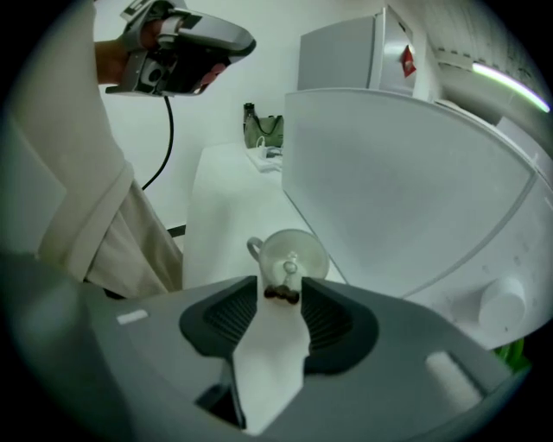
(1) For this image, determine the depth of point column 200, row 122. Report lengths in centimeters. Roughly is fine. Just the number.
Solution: 63
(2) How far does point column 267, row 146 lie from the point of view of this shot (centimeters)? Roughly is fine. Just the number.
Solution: 66
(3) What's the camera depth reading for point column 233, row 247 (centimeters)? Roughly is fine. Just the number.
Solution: 25
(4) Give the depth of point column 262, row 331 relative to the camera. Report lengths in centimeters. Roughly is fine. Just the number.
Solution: 15
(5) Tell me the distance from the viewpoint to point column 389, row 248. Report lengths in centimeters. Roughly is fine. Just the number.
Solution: 11
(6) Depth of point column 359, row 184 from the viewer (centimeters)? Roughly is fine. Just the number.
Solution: 13
